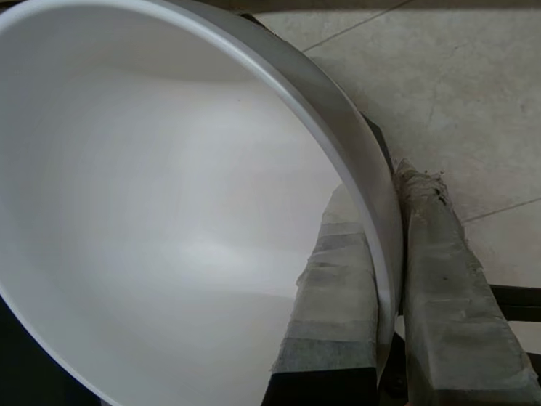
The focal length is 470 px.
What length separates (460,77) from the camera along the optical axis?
624 mm

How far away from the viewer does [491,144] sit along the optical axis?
0.65 m

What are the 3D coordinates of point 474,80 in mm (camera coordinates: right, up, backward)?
(282, 171, -619)

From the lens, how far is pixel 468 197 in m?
0.69

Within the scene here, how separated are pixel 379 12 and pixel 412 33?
2.07 inches

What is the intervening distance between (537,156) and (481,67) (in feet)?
0.51

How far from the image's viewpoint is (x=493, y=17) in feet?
1.90

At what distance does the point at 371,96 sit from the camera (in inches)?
26.69

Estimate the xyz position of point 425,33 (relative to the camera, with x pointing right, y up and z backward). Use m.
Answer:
(0.211, 0.230, -0.617)

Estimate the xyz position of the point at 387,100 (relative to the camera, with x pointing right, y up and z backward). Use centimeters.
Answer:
(17.1, 14.9, -67.3)

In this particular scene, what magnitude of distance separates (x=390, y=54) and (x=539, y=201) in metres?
0.32

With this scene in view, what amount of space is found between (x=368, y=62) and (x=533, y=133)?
0.26m

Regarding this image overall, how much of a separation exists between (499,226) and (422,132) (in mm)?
199

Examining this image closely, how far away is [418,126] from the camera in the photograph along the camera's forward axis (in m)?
0.68

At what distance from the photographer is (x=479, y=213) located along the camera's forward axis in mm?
701

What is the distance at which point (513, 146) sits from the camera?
639mm

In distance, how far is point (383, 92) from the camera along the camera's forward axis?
670 millimetres

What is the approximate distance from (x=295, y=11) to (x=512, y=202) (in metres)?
0.43
